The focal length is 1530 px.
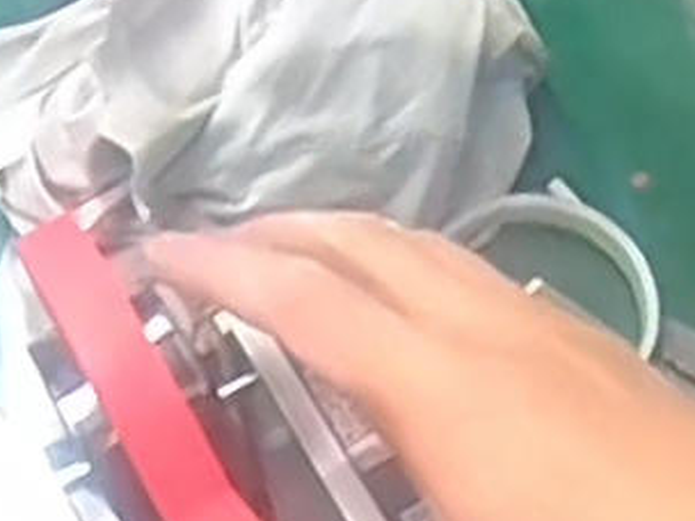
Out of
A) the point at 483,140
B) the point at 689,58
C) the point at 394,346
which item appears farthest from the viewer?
the point at 689,58

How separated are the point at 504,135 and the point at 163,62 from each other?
0.131 m

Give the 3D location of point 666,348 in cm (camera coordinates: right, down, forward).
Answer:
(10.9, 3.0, 53.3)

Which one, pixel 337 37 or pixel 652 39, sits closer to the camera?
pixel 337 37

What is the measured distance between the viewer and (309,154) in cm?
50.7

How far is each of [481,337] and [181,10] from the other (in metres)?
0.238

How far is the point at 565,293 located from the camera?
1.821 ft

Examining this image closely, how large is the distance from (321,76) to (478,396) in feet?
0.733

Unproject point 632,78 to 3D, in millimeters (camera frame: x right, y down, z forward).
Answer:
(108, -69, 592)

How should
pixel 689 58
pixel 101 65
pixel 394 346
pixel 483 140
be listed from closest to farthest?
1. pixel 394 346
2. pixel 101 65
3. pixel 483 140
4. pixel 689 58

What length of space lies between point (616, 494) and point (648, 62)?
34.1 cm

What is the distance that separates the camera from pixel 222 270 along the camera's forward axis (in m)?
0.313

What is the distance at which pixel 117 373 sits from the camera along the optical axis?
337 millimetres

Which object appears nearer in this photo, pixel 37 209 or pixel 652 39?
pixel 37 209

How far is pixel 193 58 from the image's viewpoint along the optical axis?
50.4cm

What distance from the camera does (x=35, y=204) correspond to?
0.496 metres

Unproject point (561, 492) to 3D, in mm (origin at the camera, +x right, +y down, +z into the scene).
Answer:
(39, 43, 285)

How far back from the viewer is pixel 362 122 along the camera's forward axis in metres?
0.508

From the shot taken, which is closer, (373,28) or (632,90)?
(373,28)

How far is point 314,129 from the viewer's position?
0.506 metres

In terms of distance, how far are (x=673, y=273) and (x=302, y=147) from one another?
0.145 meters

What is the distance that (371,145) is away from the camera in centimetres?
51.1

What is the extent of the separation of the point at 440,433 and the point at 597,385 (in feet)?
0.104
